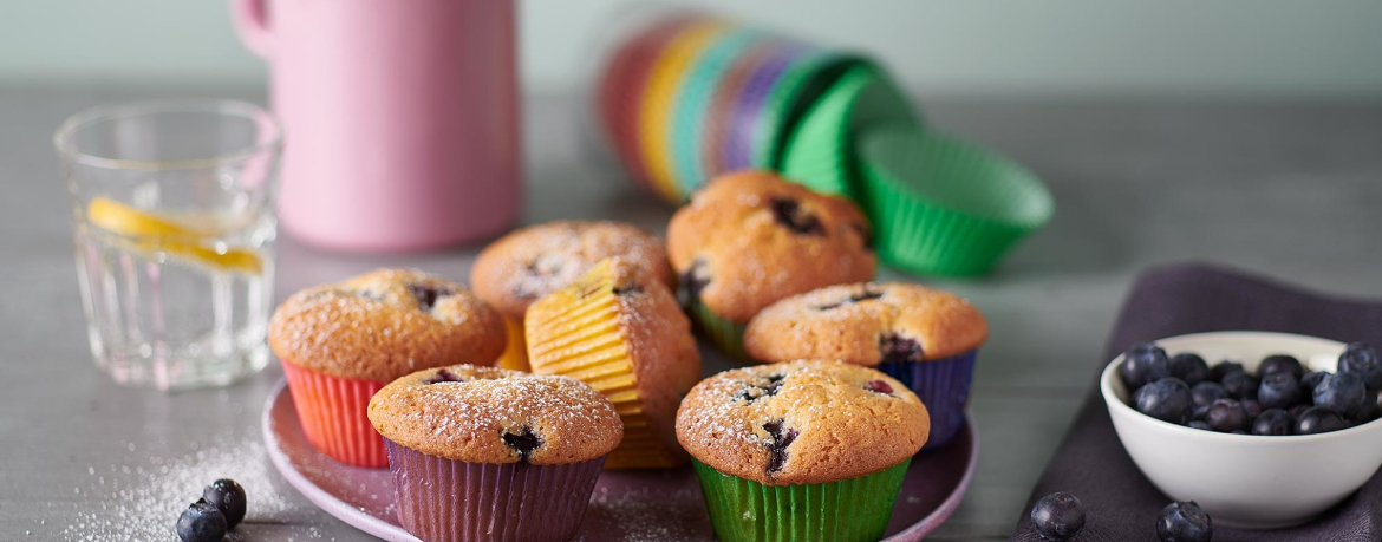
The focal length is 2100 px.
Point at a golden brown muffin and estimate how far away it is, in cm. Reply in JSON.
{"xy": [496, 415], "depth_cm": 55.3}
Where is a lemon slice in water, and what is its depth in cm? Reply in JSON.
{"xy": [170, 236], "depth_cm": 67.6}
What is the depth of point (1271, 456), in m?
0.568
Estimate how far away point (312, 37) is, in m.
0.765
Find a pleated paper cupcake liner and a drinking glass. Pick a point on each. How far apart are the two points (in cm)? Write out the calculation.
Pleated paper cupcake liner: pixel (598, 365), depth ≈ 59.9 cm
Drinking glass: pixel (173, 236), depth ≈ 67.7 cm
Offset in the image plane ≈ 14.5 cm
Depth offset = 67.7 − 59.9 = 7.8 cm
Straight-line distance = √(offset in the image plane² + depth offset²) = √(14.5² + 7.8²) = 16.5 cm
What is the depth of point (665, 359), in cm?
60.2
